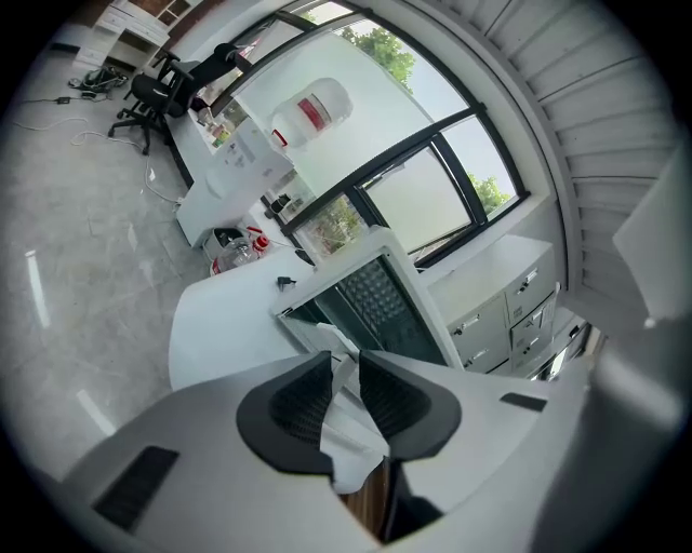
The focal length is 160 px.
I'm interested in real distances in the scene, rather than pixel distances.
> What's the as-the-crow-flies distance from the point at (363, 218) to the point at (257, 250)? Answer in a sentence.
The estimated distance from the point at (257, 250) to the point at (363, 218) is 87.7 centimeters.
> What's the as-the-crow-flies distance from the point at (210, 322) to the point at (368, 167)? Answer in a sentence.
The estimated distance from the point at (368, 167) to the point at (210, 322) is 133.6 centimeters.
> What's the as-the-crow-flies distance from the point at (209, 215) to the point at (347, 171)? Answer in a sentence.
The estimated distance from the point at (347, 171) to the point at (209, 215) is 109.0 centimeters.
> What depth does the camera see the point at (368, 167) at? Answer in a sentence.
The camera depth at the point at (368, 167) is 112.1 centimeters.
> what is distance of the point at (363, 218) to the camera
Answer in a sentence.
The point at (363, 218) is at a depth of 132.1 centimeters.
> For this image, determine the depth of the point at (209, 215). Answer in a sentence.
In this image, the depth of the point at (209, 215) is roughly 78.6 centimeters.
